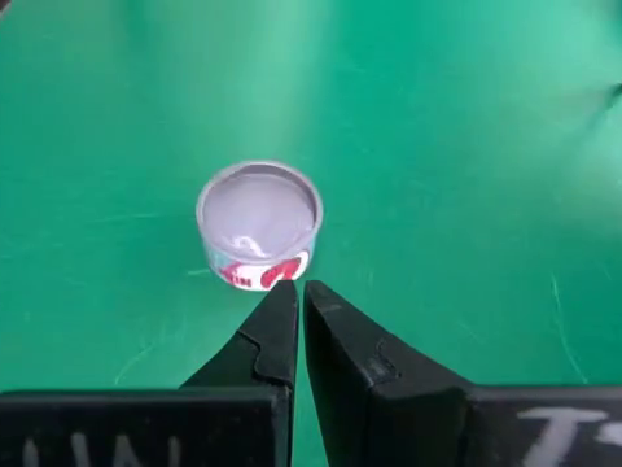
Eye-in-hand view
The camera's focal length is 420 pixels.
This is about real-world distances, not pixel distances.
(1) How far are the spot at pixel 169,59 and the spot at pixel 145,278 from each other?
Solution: Approximately 19.8 cm.
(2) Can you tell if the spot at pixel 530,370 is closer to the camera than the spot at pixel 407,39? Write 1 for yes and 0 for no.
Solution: 1
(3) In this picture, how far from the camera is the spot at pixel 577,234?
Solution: Approximately 26.2 cm.
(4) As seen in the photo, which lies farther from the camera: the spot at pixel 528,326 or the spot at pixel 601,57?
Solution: The spot at pixel 601,57.
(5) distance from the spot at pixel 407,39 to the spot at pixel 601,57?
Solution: Approximately 15.7 cm.
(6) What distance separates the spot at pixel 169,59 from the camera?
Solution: Approximately 32.8 cm.
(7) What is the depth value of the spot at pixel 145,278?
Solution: Approximately 22.0 cm.
